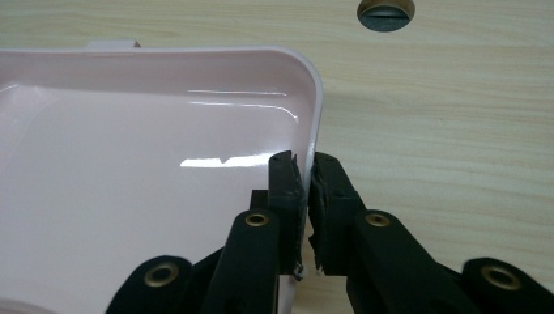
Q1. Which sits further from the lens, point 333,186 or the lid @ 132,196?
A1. The lid @ 132,196

